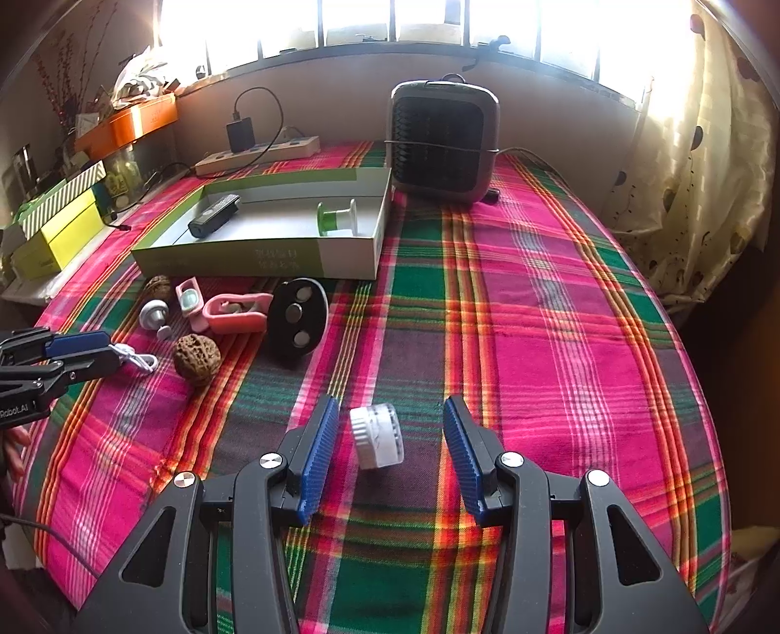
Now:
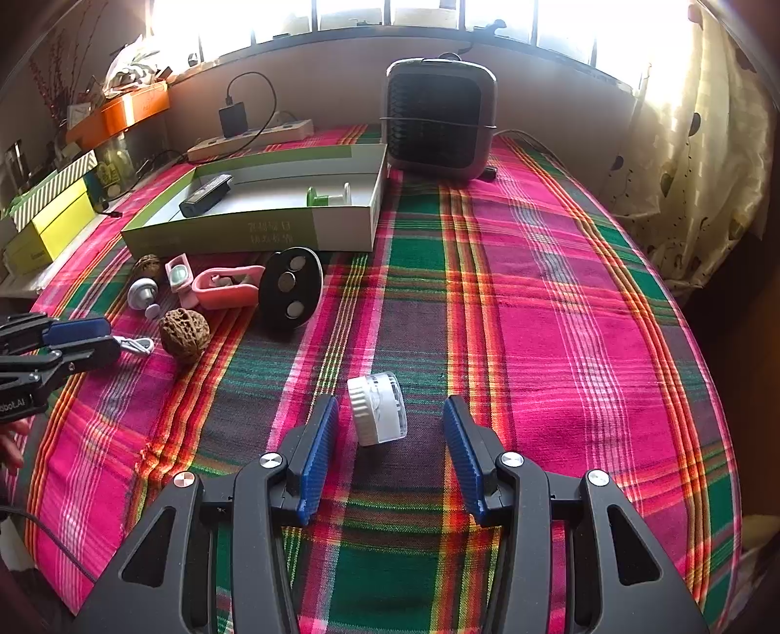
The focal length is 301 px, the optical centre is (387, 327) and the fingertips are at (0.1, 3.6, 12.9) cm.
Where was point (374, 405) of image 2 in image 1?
[374, 434]
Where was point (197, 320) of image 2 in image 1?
[209, 346]
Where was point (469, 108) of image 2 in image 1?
[472, 132]
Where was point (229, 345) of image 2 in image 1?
[239, 370]
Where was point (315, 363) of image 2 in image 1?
[320, 390]
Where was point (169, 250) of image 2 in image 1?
[178, 270]
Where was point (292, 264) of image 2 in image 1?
[299, 294]
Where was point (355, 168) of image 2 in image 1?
[359, 191]
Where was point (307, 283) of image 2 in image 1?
[313, 314]
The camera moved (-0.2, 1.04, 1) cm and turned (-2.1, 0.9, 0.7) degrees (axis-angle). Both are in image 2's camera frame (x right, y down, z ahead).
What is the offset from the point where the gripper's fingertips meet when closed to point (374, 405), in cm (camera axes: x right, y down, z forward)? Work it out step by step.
In image 1: (374, 434)
Lens distortion: too large to triangulate
Depth by eye ≈ 10.2 cm
Right of the camera = (x − centre x) × depth / focal length = (374 − 387) × 10.2 / 301 = -0.4 cm
Down from the camera = (y − centre y) × depth / focal length = (405 − 327) × 10.2 / 301 = 2.6 cm
Offset = (right, down, depth) − fingertips = (-0.4, 2.6, 10.2) − (0.1, 3.6, 12.9) = (-0.5, -1.0, -2.7) cm
Would the fingertips close on that exact spot? maybe
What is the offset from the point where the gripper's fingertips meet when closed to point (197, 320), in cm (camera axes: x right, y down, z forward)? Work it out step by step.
In image 1: (209, 346)
Lens distortion: too large to triangulate
Depth by eye ≈ 13.9 cm
Right of the camera ≈ -10.3 cm
Down from the camera ≈ -0.4 cm
Offset = (right, down, depth) − fingertips = (-10.3, -0.4, 13.9) − (0.1, 3.6, 12.9) = (-10.4, -4.0, 1.0) cm
Would the fingertips close on that exact spot? no
